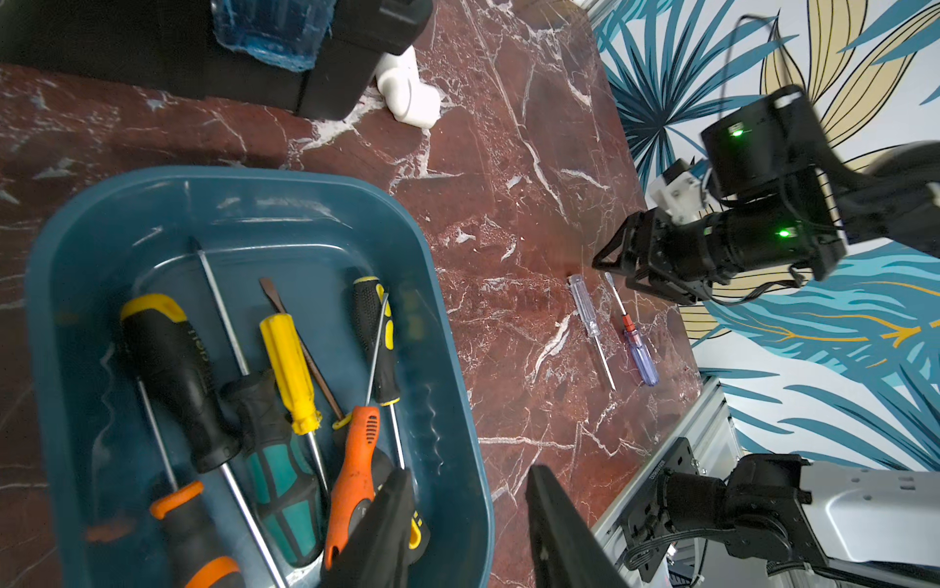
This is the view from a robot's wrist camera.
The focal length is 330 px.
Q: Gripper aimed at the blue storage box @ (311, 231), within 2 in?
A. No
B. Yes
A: A
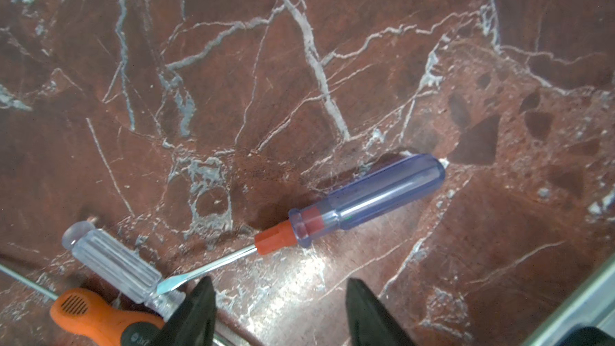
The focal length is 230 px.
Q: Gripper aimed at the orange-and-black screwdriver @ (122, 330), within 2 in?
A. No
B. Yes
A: A
